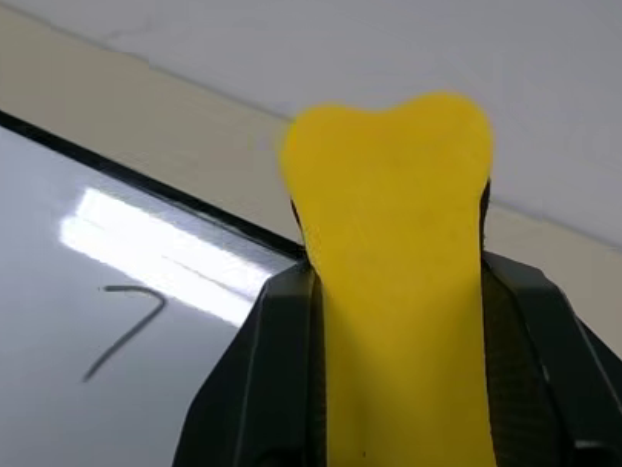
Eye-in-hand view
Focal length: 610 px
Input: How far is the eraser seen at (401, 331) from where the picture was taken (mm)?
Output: I'd say 91 millimeters.
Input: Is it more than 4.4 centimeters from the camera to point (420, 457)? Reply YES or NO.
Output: YES
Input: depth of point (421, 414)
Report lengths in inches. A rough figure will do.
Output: 4 inches, roughly.
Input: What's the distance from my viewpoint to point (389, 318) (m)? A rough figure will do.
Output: Maybe 0.09 meters.
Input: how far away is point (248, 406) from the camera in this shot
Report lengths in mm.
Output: I'd estimate 66 millimeters.
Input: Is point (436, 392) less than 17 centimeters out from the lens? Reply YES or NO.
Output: YES
